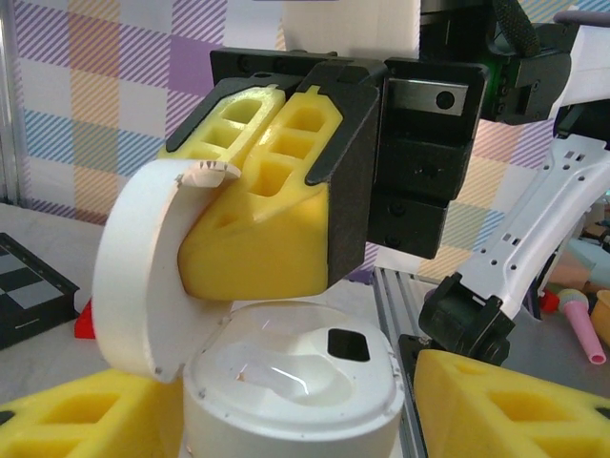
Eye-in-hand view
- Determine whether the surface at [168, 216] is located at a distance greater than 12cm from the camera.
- No.
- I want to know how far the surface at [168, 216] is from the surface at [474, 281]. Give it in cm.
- 38.3cm.
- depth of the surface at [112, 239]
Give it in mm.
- 67mm.
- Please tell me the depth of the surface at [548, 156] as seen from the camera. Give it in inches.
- 15.4in.
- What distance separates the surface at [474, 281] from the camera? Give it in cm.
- 38.7cm.
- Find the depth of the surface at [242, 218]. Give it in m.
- 0.083m.
